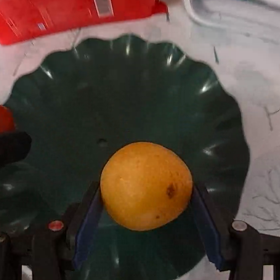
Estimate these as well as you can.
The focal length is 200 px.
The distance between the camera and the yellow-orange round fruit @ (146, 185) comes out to 9.9 cm.
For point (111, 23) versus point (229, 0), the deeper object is point (111, 23).
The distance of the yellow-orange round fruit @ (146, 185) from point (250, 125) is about 13.5 cm.
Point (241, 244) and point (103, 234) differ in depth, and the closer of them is point (241, 244).
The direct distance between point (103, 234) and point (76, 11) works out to 27.1 cm.
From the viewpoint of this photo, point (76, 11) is 23.1 cm away.
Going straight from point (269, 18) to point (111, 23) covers 23.1 cm.
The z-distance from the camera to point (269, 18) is 20.2 cm.
